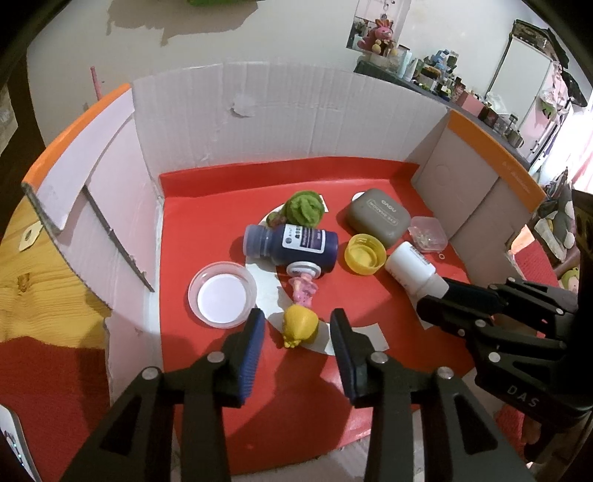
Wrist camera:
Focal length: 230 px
(1) Width of the grey eye-shadow case greater than 2 centimetres? Answer yes or no.
Solution: yes
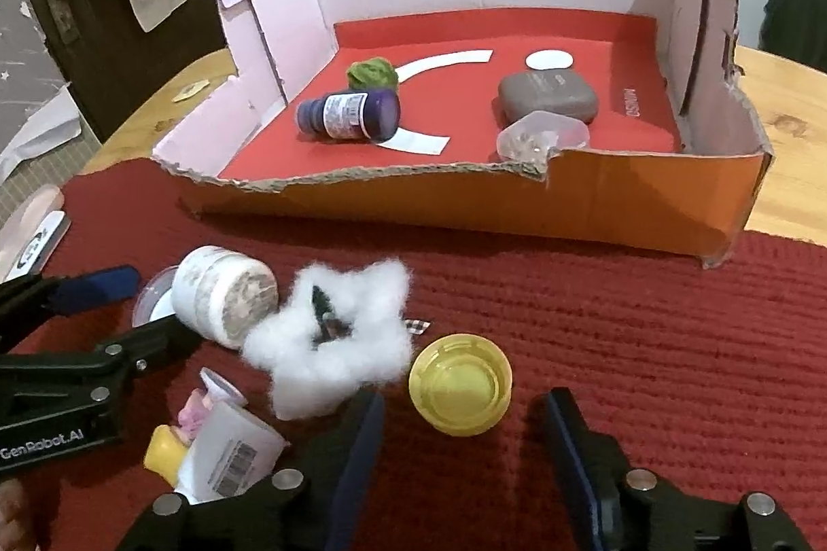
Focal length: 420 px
(2) Width of the yellow cap greater than 6 centimetres? Answer yes or no.
Solution: no
